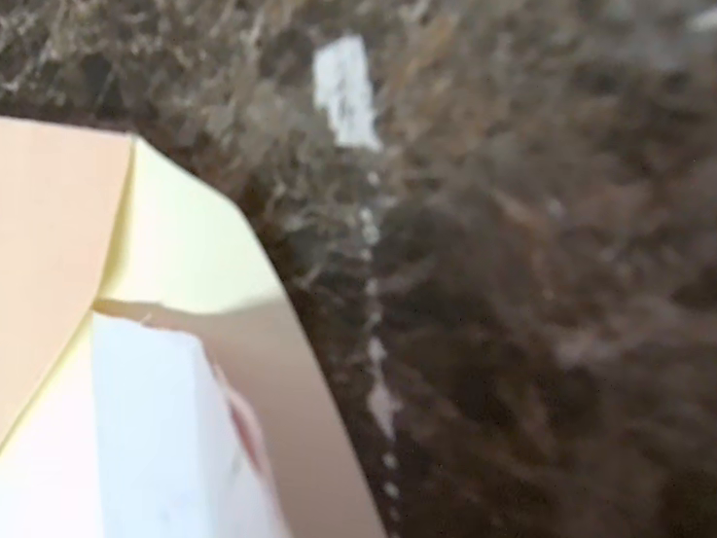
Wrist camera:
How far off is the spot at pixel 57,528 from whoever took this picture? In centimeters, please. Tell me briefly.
The spot at pixel 57,528 appears at a camera distance of 10.5 cm.
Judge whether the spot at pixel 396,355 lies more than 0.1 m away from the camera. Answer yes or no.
No.
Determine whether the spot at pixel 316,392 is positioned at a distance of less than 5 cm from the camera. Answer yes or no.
No.
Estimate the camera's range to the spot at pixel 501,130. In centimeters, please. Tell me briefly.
Relative to the camera, the spot at pixel 501,130 sits at a depth of 6.7 cm.
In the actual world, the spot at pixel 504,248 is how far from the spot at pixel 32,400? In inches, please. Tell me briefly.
Going straight from the spot at pixel 504,248 to the spot at pixel 32,400 covers 3.2 in.
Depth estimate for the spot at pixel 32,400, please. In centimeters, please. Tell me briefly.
Measured from the camera, the spot at pixel 32,400 is 10.3 cm away.
